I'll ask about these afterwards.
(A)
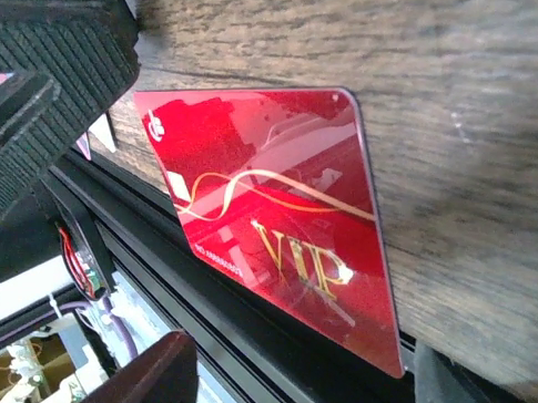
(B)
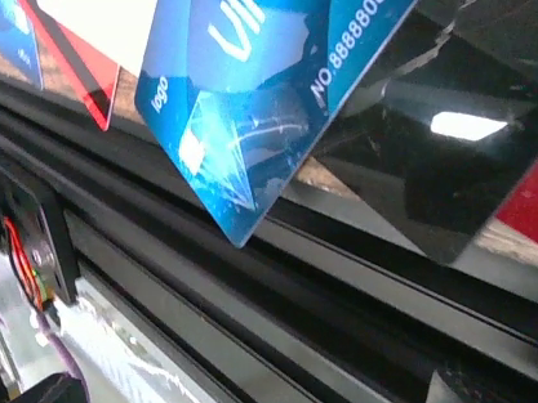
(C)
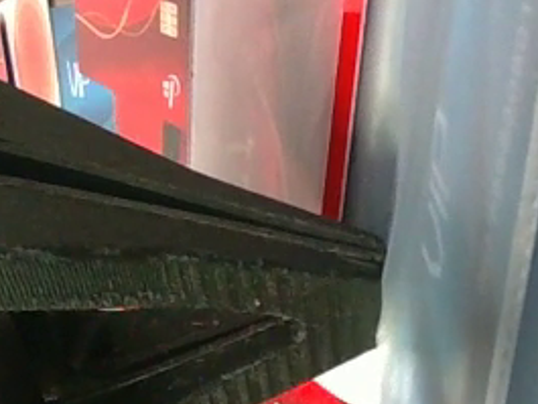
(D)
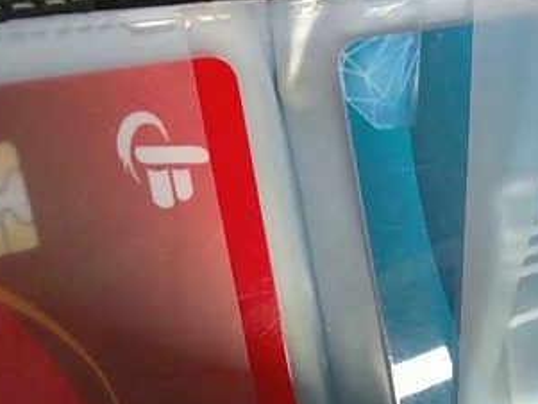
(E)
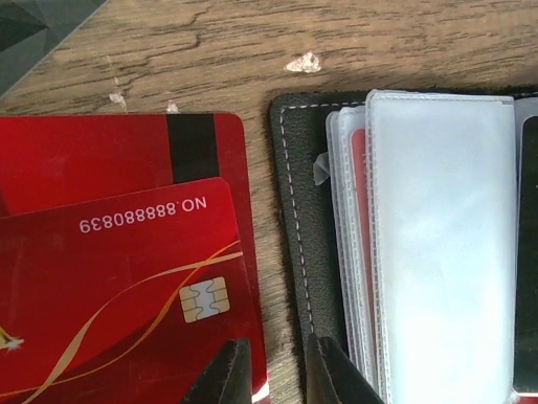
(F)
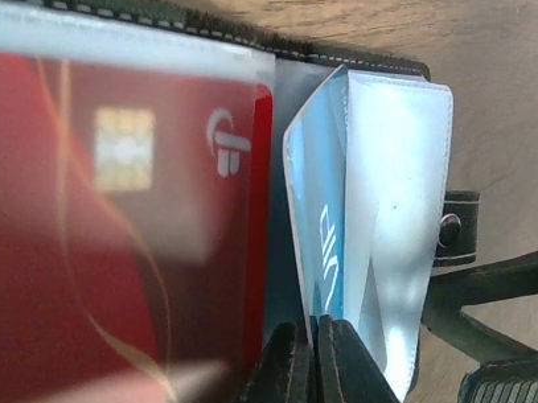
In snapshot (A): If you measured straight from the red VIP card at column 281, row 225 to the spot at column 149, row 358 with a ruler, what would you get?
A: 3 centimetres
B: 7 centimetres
A
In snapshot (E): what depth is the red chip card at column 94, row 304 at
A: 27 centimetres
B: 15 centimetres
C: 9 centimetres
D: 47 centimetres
C
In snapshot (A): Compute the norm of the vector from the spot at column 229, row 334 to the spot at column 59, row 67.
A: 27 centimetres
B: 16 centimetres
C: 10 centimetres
C
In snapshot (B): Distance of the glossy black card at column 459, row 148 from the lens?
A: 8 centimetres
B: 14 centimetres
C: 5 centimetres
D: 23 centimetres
A
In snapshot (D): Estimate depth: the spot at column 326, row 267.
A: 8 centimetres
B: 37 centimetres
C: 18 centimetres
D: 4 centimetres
A
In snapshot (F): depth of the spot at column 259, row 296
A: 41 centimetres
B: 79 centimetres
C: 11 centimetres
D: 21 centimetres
C
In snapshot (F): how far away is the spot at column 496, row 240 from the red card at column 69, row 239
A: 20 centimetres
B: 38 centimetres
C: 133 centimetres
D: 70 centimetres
A
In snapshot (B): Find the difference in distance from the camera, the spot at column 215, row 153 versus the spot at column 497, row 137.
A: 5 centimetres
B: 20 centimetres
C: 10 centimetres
A
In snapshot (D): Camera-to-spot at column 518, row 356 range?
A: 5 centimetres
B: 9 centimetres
B
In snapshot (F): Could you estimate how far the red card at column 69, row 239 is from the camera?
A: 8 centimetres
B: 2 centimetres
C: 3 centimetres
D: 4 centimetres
A
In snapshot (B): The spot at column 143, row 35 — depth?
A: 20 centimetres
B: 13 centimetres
B
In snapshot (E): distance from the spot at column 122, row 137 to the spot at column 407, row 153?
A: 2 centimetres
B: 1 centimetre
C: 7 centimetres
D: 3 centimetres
C
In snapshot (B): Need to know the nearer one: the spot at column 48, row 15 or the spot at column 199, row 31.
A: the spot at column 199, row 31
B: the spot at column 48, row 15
A
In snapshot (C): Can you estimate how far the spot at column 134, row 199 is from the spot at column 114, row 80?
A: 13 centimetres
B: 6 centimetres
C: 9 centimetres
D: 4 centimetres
A
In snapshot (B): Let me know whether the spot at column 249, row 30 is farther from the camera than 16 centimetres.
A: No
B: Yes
A
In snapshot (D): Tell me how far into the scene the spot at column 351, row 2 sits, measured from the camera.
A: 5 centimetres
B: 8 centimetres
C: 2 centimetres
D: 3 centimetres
B
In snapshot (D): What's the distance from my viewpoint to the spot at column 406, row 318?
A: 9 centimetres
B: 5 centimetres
A
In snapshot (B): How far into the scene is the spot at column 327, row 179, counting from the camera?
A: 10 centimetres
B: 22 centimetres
A
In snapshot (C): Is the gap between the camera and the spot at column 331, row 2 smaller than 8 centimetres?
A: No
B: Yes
A
